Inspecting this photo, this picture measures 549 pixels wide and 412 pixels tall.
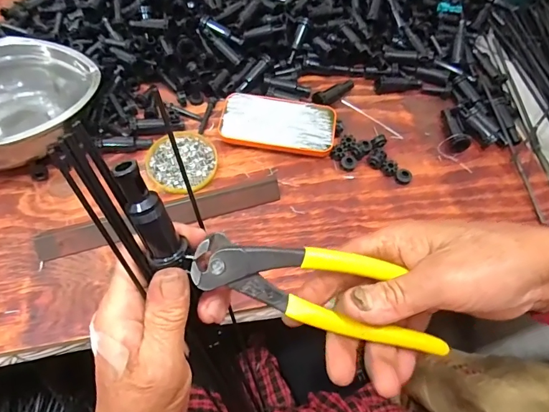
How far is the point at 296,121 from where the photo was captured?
52.5 cm

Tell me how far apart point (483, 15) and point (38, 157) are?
687mm

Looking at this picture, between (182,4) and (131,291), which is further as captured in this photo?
(182,4)

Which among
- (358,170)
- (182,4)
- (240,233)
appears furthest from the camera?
(182,4)

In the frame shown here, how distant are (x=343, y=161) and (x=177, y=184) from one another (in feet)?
0.674

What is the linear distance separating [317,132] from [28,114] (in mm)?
379

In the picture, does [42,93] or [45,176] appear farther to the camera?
[42,93]

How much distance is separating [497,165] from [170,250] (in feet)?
1.502

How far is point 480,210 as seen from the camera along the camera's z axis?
0.491m

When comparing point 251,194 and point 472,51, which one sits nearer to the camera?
point 251,194

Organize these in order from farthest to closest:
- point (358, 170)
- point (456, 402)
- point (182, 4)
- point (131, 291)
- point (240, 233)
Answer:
point (456, 402) > point (182, 4) > point (358, 170) > point (240, 233) > point (131, 291)

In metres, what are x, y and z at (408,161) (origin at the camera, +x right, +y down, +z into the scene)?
(0.172, -0.057, 0.529)

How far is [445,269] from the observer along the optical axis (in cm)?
21.7

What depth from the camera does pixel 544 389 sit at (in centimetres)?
66.8

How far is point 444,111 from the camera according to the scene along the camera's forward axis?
0.562m

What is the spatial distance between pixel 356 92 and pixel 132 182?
18.23 inches

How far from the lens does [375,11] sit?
24.68 inches

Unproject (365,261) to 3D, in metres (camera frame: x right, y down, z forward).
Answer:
(0.053, 0.032, 0.241)

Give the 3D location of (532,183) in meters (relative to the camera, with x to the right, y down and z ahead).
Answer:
(0.323, -0.028, 0.514)

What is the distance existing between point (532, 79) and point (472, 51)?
9.6 cm

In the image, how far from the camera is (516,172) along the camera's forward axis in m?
0.519

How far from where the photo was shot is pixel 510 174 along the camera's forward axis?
523 mm

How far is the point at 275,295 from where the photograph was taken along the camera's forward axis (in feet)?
0.802
